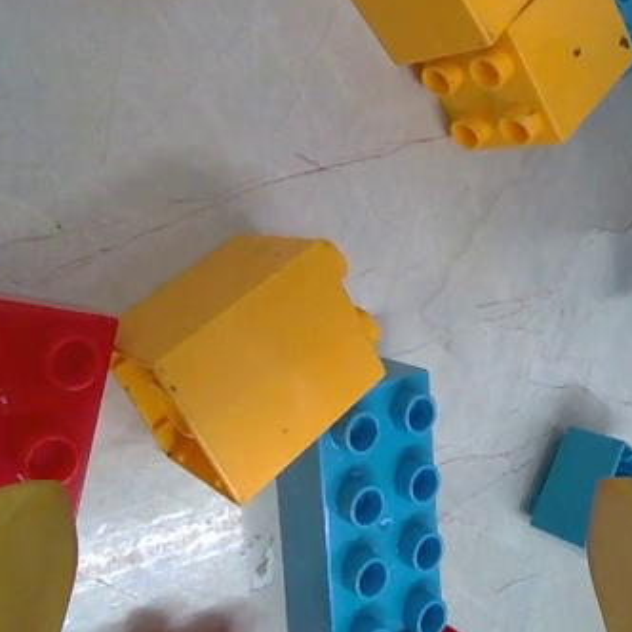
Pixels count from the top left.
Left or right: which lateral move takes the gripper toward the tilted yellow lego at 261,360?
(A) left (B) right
(A) left
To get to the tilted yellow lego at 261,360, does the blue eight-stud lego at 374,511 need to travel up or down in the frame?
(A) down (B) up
(B) up
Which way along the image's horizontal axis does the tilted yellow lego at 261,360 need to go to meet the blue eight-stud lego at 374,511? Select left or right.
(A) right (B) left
(A) right
